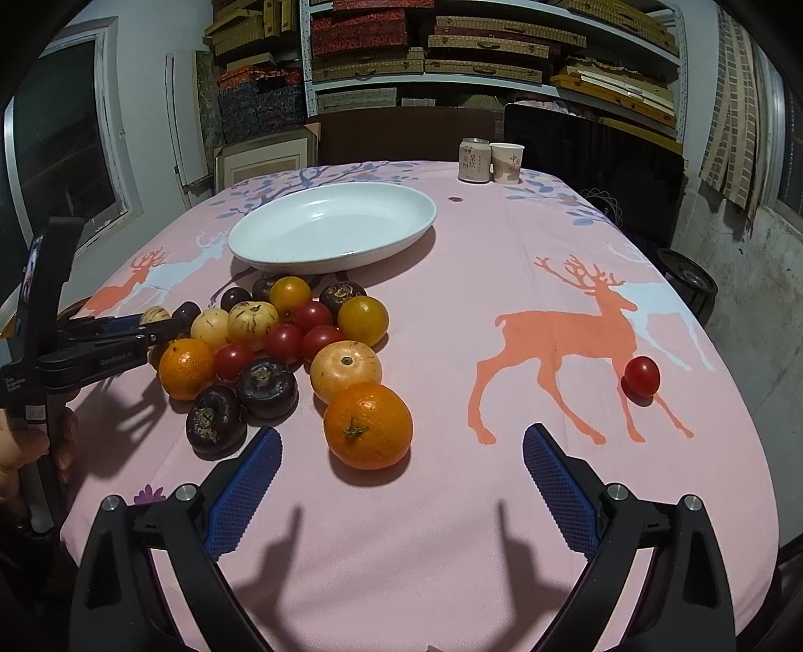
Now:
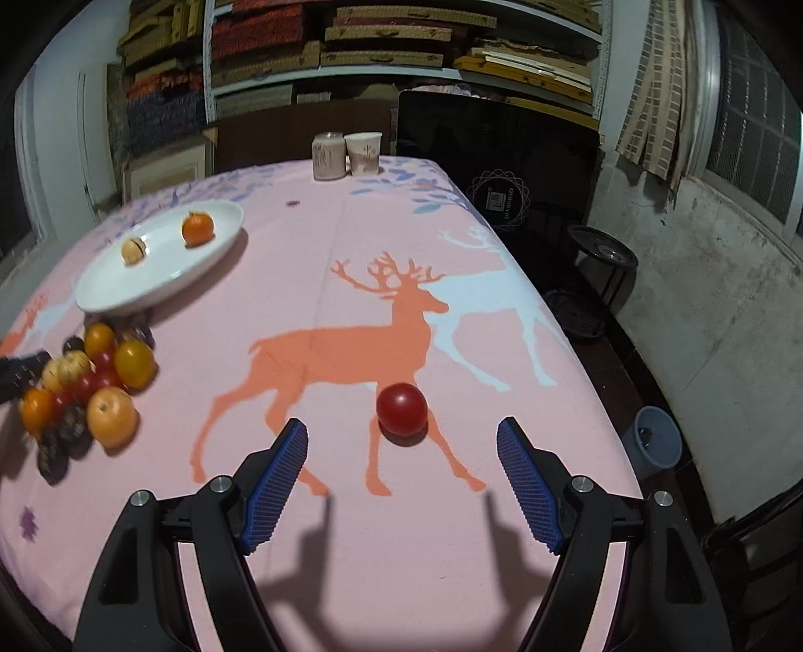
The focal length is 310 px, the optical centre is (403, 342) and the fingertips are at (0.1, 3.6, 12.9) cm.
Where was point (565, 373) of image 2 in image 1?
[719, 364]
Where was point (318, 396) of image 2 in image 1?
[573, 365]
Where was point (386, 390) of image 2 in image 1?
[631, 362]
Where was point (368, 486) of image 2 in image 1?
[630, 435]
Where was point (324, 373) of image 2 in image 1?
[571, 347]
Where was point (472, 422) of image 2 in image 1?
[676, 391]
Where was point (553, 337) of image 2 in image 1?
[705, 337]
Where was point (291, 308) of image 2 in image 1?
[515, 291]
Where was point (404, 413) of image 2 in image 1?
[650, 377]
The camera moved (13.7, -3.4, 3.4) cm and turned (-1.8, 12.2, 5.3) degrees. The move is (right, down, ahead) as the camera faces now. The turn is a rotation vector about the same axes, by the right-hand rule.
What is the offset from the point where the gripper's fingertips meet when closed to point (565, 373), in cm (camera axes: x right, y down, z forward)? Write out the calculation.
Same point in image 1: (719, 364)
Lens distortion: too large to triangulate
Estimated depth: about 20.2 cm
Right of the camera: about 11.8 cm
Down from the camera: about 2.3 cm
From the fingertips = (right, down, depth) - fingertips = (11.8, 2.3, 20.2) - (0.1, 3.6, 12.9) = (11.7, -1.3, 7.3) cm
Between the fingers? no
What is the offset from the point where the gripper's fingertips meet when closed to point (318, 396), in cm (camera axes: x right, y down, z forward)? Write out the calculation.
Same point in image 1: (573, 365)
Lens distortion: too large to triangulate
Estimated depth: about 19.4 cm
Right of the camera: about -5.5 cm
Down from the camera: about 3.5 cm
From the fingertips = (right, down, depth) - fingertips = (-5.5, 3.5, 19.4) - (0.1, 3.6, 12.9) = (-5.6, -0.1, 6.5) cm
Between the fingers? no
